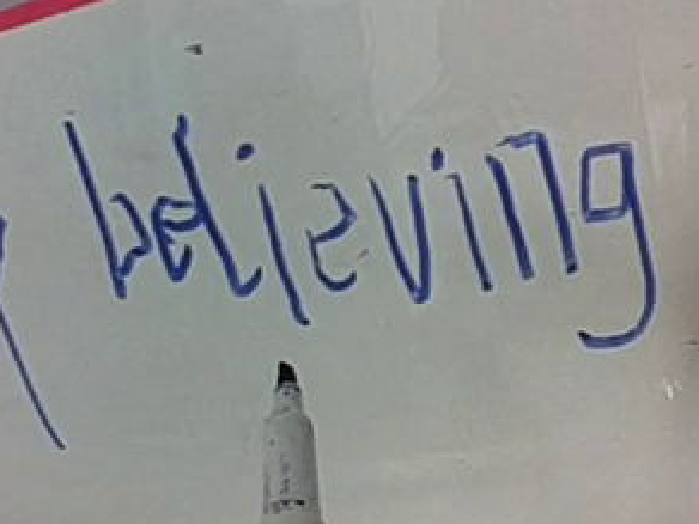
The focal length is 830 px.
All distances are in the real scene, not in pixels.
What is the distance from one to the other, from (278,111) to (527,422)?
11.4 centimetres

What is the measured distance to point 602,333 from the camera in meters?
0.219

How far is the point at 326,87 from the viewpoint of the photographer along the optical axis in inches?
8.18

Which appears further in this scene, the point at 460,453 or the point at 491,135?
the point at 460,453

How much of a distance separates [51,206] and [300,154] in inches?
3.27

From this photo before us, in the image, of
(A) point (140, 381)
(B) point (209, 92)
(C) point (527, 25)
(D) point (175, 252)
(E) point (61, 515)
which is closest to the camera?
(C) point (527, 25)

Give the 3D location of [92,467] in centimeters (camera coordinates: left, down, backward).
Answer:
(9.4, 7.6, -28.7)

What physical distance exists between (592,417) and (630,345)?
26 millimetres

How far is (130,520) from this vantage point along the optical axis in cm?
29.5

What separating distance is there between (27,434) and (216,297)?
0.352 ft

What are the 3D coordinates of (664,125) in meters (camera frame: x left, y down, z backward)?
(-0.078, -0.033, -0.192)

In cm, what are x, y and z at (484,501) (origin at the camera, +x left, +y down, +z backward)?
(-4.3, 7.6, -25.2)

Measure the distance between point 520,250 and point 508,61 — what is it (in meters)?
0.050

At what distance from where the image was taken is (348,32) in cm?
20.0

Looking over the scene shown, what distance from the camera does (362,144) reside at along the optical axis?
0.212 metres

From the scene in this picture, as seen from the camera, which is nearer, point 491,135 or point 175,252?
point 491,135

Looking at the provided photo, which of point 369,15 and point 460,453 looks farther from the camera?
point 460,453

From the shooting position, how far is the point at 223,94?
0.215 meters

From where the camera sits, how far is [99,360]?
0.865 ft

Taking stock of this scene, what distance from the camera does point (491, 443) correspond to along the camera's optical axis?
0.793 feet

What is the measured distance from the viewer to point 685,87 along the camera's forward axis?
0.186 m

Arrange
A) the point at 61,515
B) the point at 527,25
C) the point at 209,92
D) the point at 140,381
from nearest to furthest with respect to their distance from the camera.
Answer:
the point at 527,25, the point at 209,92, the point at 140,381, the point at 61,515

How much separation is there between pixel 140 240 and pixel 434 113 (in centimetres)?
9.6
